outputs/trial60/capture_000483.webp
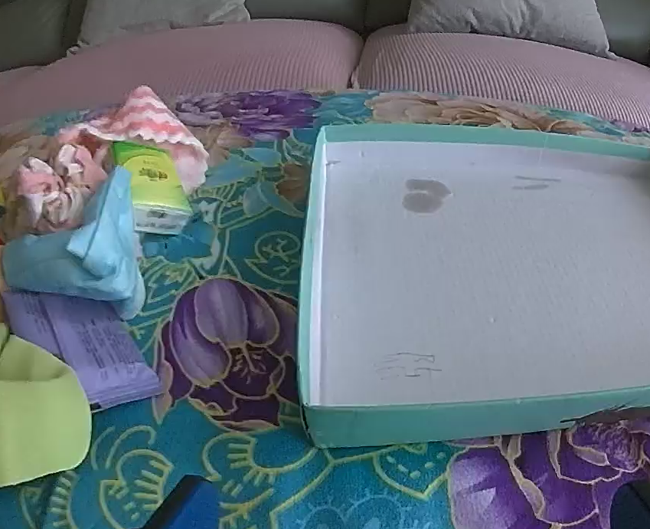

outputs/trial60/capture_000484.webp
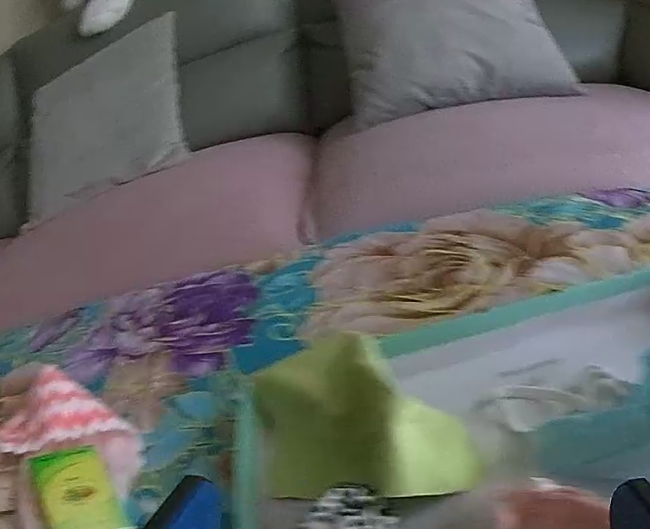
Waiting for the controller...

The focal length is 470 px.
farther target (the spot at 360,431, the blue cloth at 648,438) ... spot at 360,431
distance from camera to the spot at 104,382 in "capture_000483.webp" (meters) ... 0.18
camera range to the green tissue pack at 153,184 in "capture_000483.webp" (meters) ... 0.28
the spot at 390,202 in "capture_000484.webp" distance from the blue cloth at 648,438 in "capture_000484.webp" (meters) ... 0.40
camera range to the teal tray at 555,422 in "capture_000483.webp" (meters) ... 0.16
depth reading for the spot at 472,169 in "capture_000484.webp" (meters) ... 0.53
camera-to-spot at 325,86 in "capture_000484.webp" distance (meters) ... 0.97
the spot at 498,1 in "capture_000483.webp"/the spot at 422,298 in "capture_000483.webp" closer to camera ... spot at 422,298 in "capture_000483.webp"
